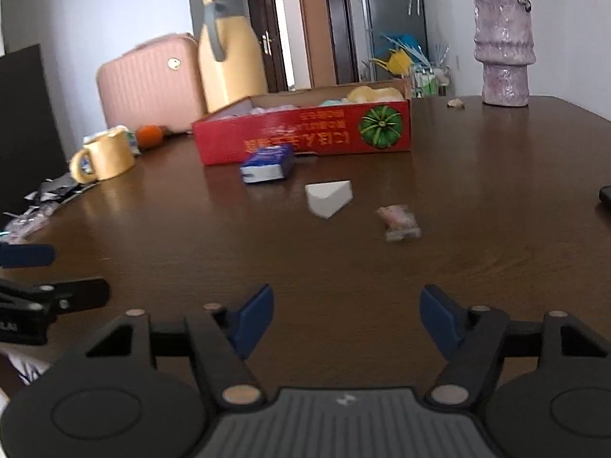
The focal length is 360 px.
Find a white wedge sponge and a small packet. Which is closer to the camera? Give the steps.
White wedge sponge: at (326, 199), depth ~ 33.0 cm
Small packet: at (400, 223), depth ~ 29.1 cm
Compare the depths: 29.1 < 33.0
Closer: small packet
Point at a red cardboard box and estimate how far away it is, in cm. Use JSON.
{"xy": [228, 135], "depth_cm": 49.7}
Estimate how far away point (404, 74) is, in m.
2.686
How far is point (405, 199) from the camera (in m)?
0.350
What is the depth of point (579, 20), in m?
0.602
